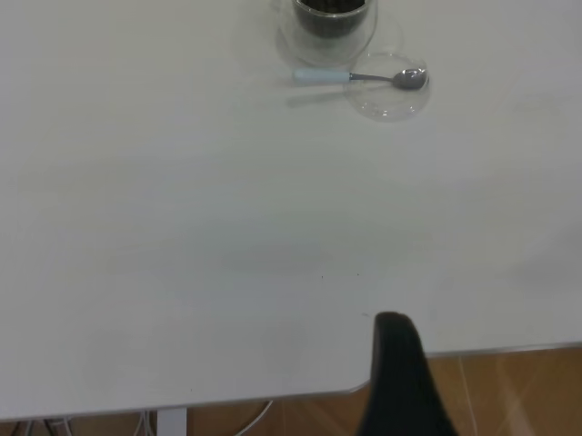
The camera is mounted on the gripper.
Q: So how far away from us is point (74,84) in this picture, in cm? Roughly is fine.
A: 57
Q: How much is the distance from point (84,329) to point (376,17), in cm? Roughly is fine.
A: 43
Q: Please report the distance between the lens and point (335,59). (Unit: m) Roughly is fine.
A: 0.58
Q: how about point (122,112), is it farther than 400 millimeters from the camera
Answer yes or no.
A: yes
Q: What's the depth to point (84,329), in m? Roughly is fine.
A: 0.47
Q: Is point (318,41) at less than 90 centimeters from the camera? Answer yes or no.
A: yes
